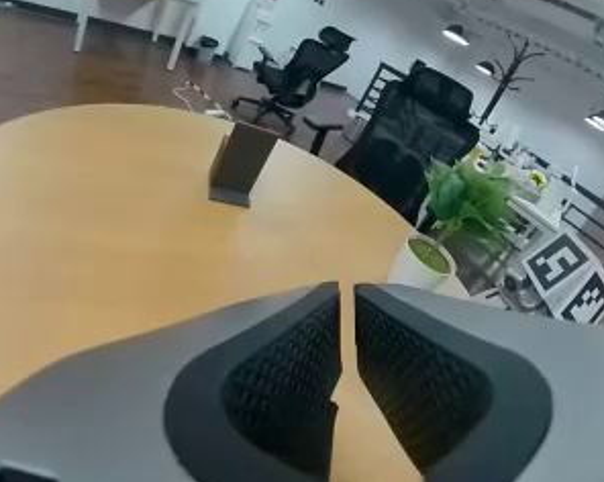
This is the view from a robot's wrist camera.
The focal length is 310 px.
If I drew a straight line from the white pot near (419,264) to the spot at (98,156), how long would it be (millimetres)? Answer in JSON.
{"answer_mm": 609}

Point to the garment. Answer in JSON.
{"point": null}

